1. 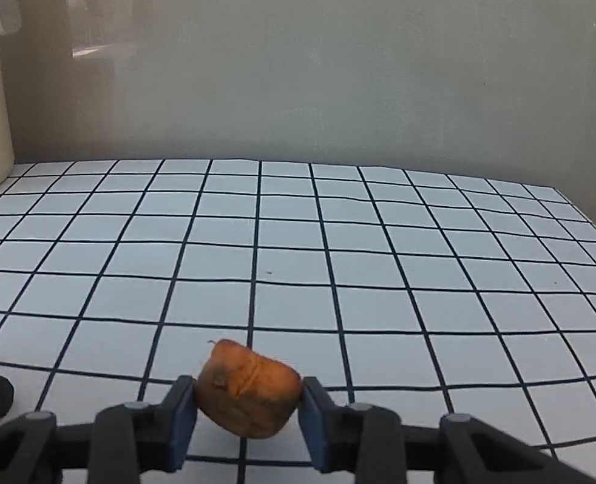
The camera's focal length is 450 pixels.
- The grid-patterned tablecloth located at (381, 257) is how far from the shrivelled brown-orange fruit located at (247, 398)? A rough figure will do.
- Around 19 centimetres, point to point.
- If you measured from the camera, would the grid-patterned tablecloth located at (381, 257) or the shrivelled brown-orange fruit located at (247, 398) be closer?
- The shrivelled brown-orange fruit.
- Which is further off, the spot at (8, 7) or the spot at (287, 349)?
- The spot at (8, 7) is further away.
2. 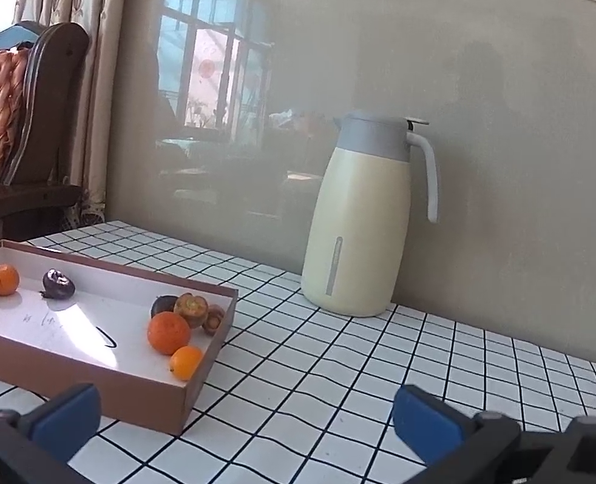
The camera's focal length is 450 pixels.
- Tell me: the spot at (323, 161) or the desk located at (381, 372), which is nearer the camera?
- Pretty sure it's the desk located at (381, 372).
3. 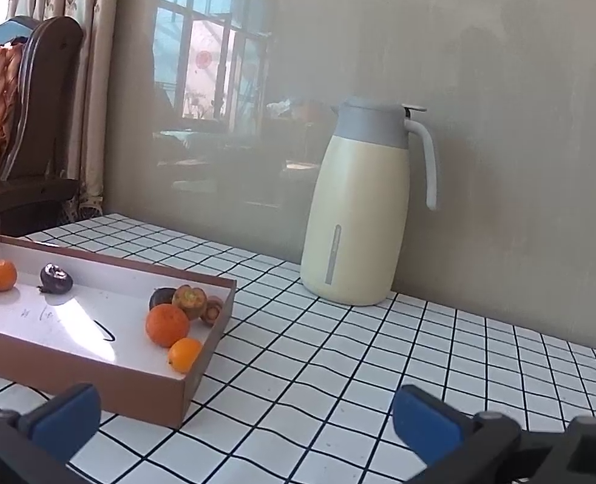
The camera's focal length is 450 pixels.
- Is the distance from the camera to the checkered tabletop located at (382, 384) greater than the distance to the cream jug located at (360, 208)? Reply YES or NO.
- NO
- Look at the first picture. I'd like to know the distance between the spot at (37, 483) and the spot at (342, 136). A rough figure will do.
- About 42 centimetres apart.
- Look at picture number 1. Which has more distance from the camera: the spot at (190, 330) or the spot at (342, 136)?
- I think the spot at (342, 136).
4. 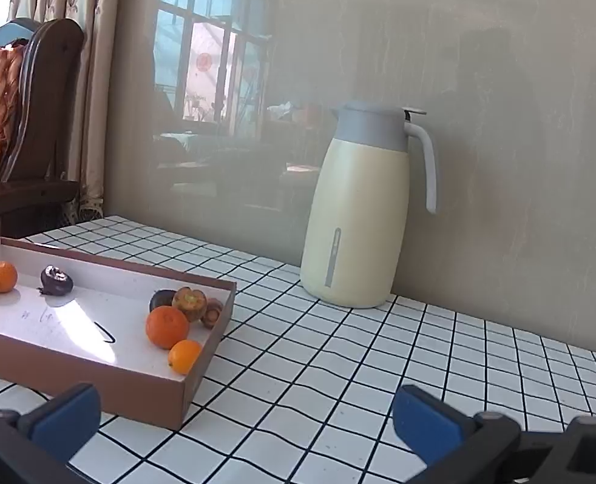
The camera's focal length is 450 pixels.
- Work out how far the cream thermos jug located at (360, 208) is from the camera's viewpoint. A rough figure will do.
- That's 57 centimetres.
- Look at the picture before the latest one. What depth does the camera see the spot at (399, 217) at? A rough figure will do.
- Its depth is about 59 centimetres.
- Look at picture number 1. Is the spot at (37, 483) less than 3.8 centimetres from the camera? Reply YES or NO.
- NO
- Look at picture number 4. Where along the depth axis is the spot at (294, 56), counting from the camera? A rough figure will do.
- It's 70 centimetres away.
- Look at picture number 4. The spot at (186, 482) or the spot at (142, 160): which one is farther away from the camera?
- The spot at (142, 160) is the farther one.
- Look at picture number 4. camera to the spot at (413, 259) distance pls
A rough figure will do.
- 69 centimetres, roughly.
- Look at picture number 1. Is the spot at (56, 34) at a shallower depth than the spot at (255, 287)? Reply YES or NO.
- NO
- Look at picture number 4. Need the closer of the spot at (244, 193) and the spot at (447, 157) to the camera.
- Going with the spot at (447, 157).
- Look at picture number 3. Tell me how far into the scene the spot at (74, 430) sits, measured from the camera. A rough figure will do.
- Roughly 10 centimetres from the viewpoint.
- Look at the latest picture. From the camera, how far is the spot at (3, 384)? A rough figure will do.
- About 31 centimetres from the camera.
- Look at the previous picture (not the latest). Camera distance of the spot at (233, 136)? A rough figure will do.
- That's 77 centimetres.
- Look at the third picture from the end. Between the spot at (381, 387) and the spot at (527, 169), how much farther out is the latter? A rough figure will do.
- Something like 16 centimetres.
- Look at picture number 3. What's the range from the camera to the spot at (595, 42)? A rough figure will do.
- Depth: 52 centimetres.
